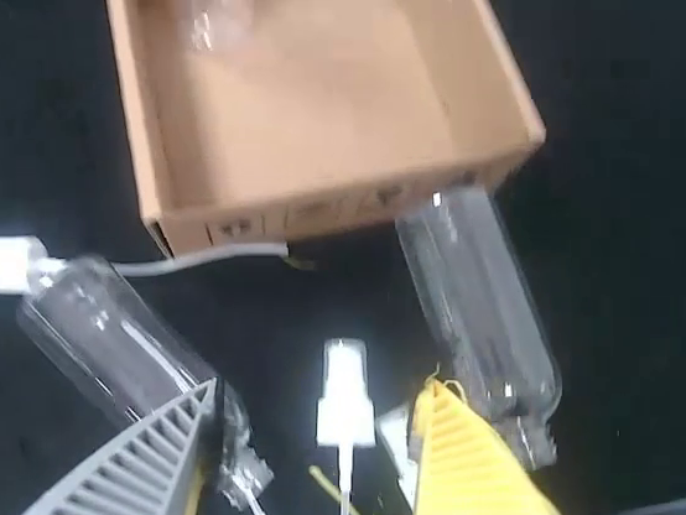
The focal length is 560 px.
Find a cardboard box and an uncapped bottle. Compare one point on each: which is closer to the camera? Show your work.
Cardboard box: at (318, 112), depth: about 28.0 cm
Uncapped bottle: at (115, 336), depth: about 20.9 cm
Depths: 20.9 < 28.0
Answer: uncapped bottle
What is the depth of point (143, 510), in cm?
8.9
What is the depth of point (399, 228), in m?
0.246
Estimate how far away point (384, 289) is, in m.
0.254
